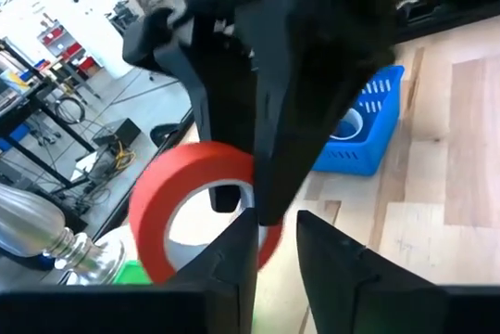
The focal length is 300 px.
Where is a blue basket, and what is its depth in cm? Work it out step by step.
Pixel: (349, 157)
Endpoints: (342, 172), (403, 73)
Span in the image = √((403 − 342)² + (172 − 73)²) = 116 px
True span ≈ 11.3 cm
Distance = focal length × true span ÷ span in the image = 300 × 11.3 ÷ 116 = 29.2 cm
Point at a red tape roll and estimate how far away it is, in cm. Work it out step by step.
Pixel: (198, 163)
Endpoints: (137, 247), (226, 144)
Span in the image = √((226 − 137)² + (247 − 144)²) = 136 px
True span ≈ 4.6 cm
Distance = focal length × true span ÷ span in the image = 300 × 4.6 ÷ 136 = 10.1 cm
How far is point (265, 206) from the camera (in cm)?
10.9
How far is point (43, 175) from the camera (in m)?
2.699
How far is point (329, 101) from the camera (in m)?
0.109
